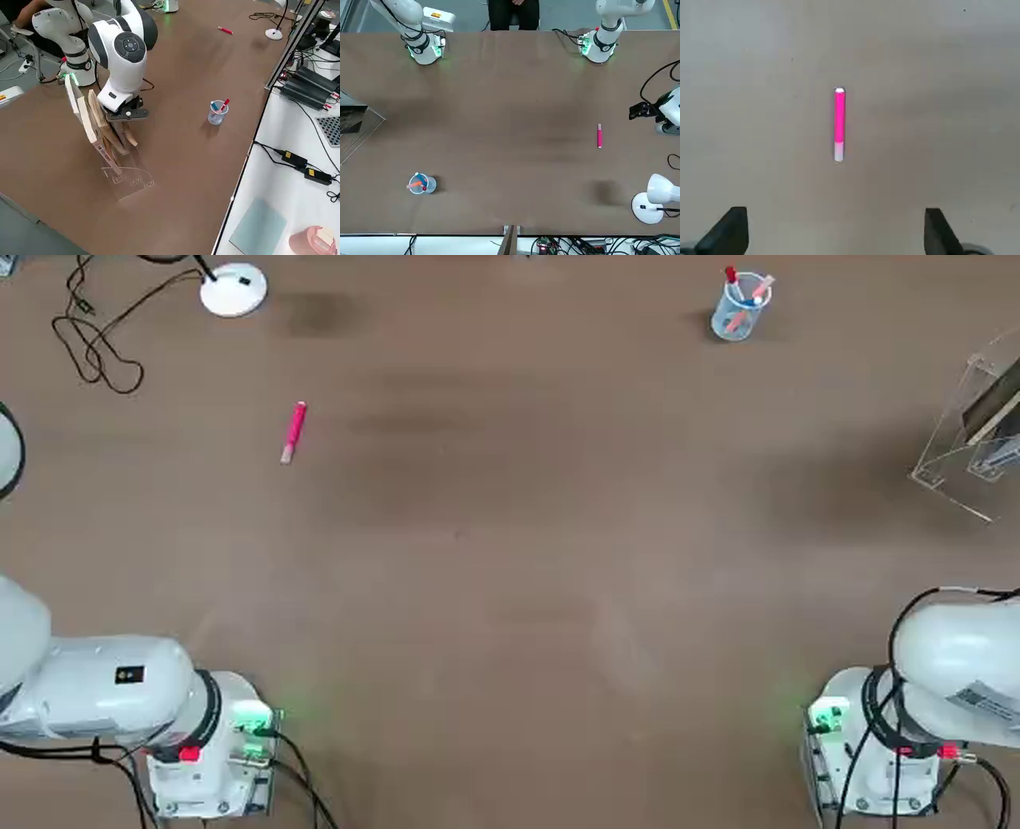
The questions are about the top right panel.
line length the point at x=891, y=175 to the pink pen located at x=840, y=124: 14.1 cm.
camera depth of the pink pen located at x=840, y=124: 53.8 cm.
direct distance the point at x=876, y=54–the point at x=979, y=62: 18.3 cm.
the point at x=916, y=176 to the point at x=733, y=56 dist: 39.5 cm.
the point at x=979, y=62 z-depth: 51.8 cm.
